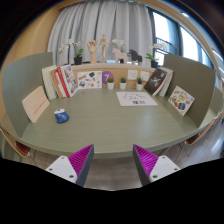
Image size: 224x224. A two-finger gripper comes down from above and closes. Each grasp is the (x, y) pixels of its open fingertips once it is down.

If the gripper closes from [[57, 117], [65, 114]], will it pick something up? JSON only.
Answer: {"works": false, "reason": "too_narrow"}

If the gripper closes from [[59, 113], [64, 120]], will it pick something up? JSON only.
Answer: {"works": false, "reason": "slips"}

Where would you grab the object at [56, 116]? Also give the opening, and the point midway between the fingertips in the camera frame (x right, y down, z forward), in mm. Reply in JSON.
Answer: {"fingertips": [[54, 119], [68, 113]], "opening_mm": 83, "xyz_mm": [-257, 25, 393]}

